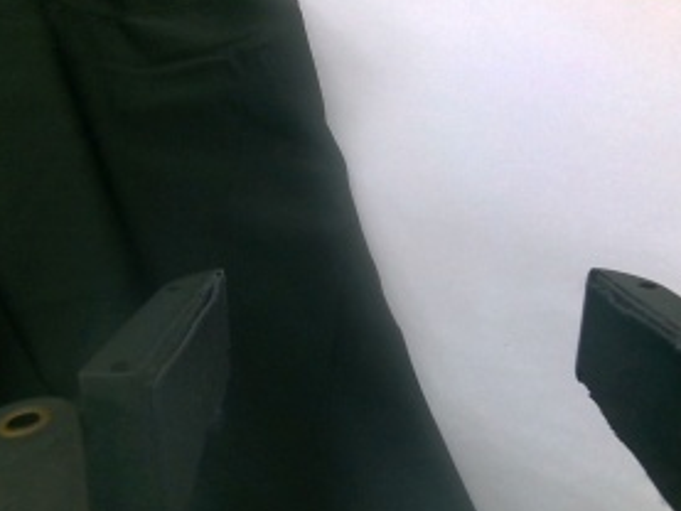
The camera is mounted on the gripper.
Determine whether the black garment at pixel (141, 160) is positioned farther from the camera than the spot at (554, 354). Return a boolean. true
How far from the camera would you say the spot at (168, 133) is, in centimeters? I'd say 22.2 centimeters.
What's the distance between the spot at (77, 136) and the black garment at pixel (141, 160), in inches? I get 1.3 inches.
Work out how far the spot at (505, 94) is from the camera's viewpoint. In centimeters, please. Approximately 23.4 centimeters.
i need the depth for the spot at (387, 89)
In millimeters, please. The depth is 243 millimeters.
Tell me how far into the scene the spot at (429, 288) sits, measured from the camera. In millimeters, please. Roughly 176 millimeters from the viewpoint.
